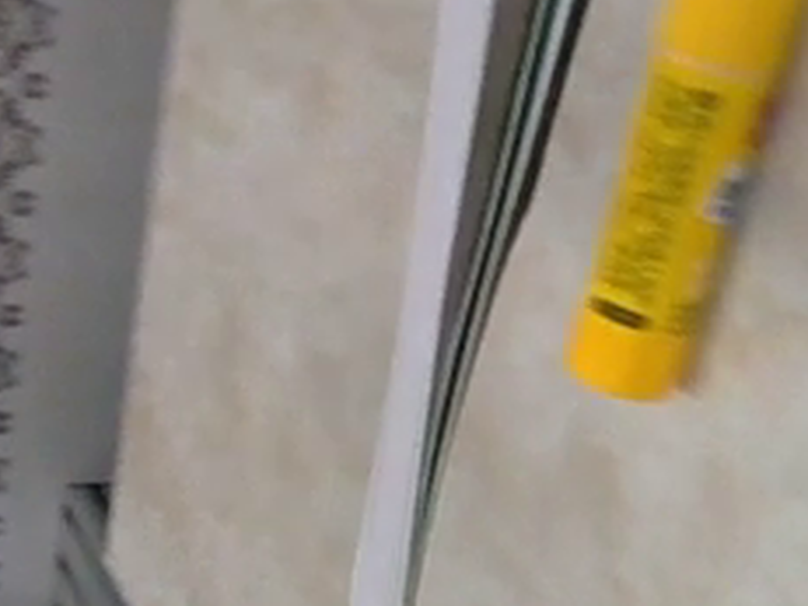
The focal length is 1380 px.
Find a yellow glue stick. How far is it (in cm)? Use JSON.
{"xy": [736, 8], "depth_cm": 25.9}
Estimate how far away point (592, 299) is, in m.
0.286
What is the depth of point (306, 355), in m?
0.473
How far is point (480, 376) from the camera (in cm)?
37.2
